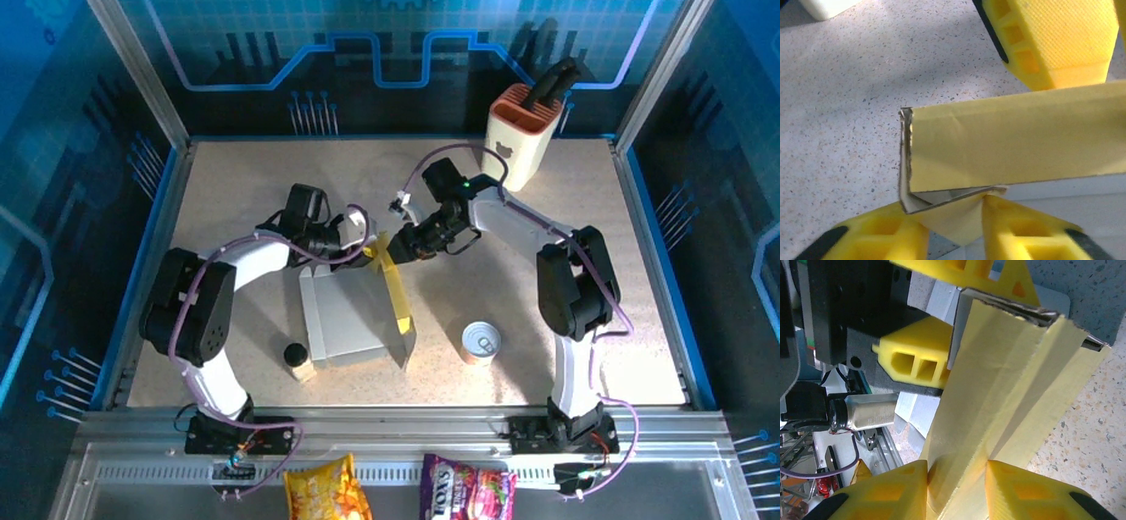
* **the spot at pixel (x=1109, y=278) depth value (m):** 0.147
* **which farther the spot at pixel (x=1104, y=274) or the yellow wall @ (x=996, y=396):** spot at pixel (x=1104, y=274)
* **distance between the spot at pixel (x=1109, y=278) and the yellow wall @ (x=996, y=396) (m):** 0.150
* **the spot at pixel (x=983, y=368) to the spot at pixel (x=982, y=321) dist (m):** 0.015
